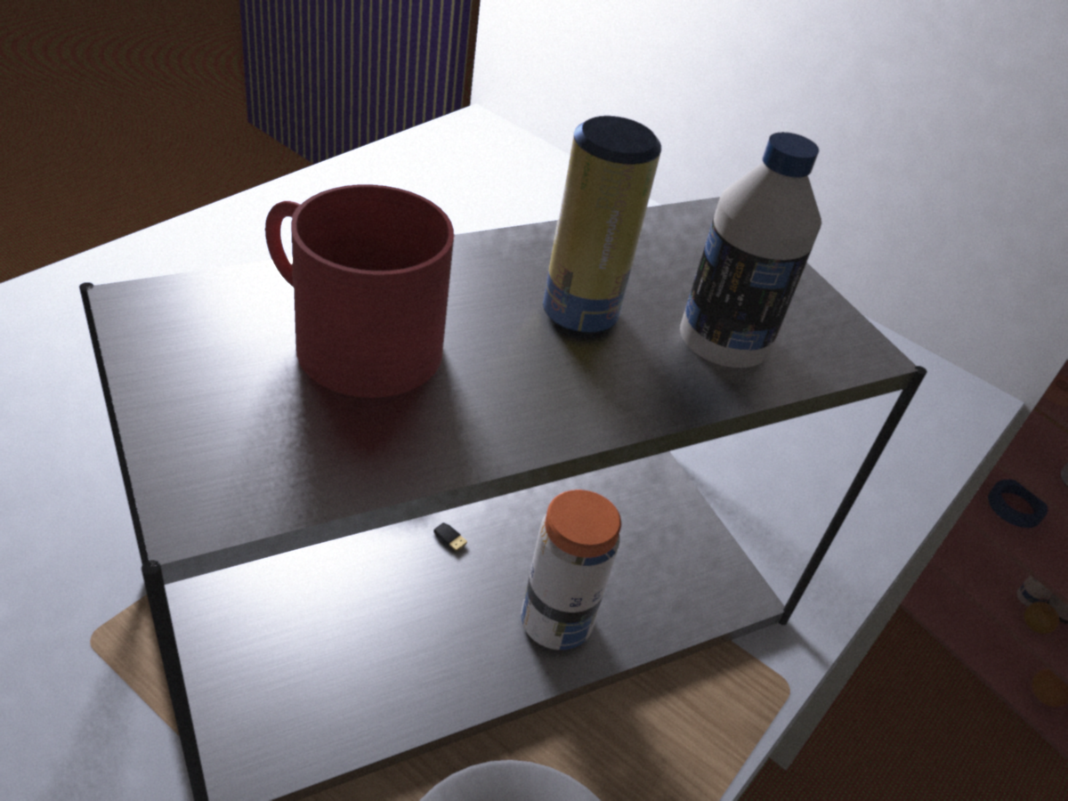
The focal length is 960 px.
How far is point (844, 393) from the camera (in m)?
0.636
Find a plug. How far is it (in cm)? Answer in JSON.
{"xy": [449, 537], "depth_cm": 85.3}
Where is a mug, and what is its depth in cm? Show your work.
Location: (360, 308)
Edges: (346, 185), (401, 393)
Span in pixels = sqrt((401 - 346)^2 + (393 - 185)^2) = 215 px
Real span ≈ 12.7 cm
Depth = focal length * real span / span in pixels = 960 * 12.7 / 215 = 56.7 cm
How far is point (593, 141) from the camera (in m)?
0.552
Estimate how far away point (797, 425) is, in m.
1.064
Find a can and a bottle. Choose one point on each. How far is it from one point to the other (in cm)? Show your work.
Can: pixel (600, 222), depth ≈ 57.4 cm
Bottle: pixel (754, 256), depth ≈ 57.5 cm
Gap in the image plane ≈ 9.5 cm
Depth gap = 57.5 - 57.4 = 0.1 cm
Distance = sqrt(gap in the image plane^2 + depth gap^2) = sqrt(9.5^2 + 0.1^2) = 9.5 cm
